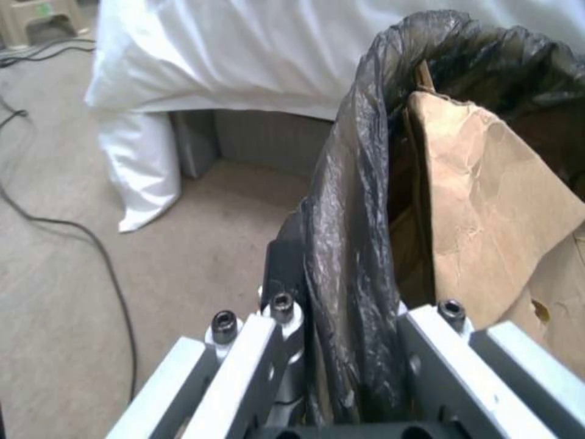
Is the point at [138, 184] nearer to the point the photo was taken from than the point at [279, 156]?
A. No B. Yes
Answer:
B
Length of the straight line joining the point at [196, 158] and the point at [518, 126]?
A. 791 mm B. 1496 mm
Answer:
A
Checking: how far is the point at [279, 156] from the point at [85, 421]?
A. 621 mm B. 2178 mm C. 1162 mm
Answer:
A
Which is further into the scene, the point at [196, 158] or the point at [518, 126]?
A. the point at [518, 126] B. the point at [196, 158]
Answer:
B
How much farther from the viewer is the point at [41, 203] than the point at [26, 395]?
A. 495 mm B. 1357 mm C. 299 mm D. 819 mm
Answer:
C
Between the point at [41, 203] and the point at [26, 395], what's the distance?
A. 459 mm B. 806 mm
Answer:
A
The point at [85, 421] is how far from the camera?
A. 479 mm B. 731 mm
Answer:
A
